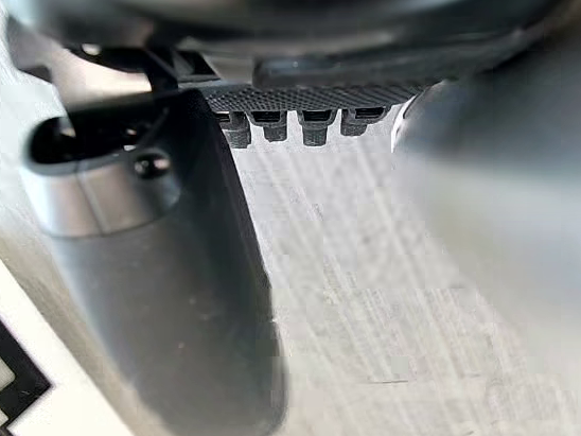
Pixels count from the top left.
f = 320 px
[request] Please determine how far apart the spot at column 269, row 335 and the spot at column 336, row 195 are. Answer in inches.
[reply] Roughly 24.8 in in a straight line.
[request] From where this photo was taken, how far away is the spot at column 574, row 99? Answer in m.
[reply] It's roughly 0.067 m from the lens.
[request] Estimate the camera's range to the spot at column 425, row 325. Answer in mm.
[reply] That's 740 mm.
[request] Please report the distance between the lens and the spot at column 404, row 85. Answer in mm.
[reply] It's about 65 mm away.
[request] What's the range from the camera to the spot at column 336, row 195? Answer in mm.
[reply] Depth: 693 mm.
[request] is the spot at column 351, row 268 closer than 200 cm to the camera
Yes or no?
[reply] Yes
